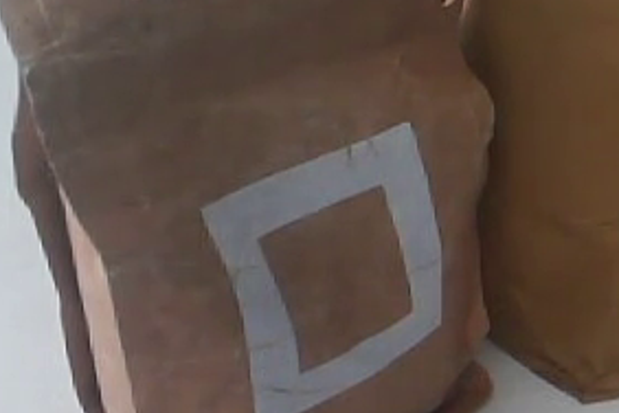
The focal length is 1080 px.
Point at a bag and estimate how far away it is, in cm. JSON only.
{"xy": [255, 121], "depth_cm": 24.8}
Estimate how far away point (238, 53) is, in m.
0.240
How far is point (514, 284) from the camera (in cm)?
33.3
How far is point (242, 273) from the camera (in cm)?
24.8
